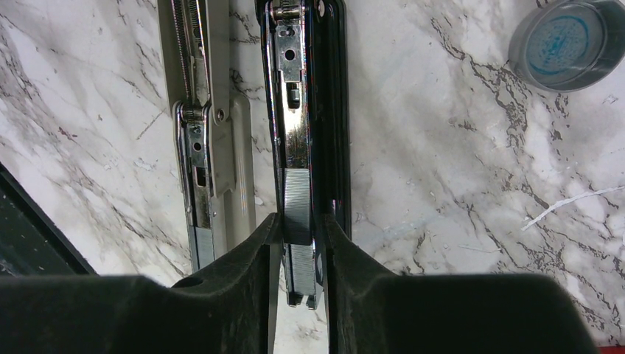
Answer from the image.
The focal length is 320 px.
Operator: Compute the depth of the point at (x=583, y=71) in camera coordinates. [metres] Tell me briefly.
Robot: The distance from the camera to the point at (x=583, y=71) is 0.117m.
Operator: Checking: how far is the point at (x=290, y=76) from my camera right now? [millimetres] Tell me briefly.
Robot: The point at (x=290, y=76) appears at a camera distance of 129mm.
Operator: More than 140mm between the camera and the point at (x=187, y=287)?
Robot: no
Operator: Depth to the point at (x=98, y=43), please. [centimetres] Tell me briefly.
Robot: Looking through the camera, the point at (x=98, y=43) is about 17.6cm away.
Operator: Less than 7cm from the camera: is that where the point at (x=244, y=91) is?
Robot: no
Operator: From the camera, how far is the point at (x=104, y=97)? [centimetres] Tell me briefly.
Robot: The camera sees the point at (x=104, y=97) at a depth of 18.8cm.
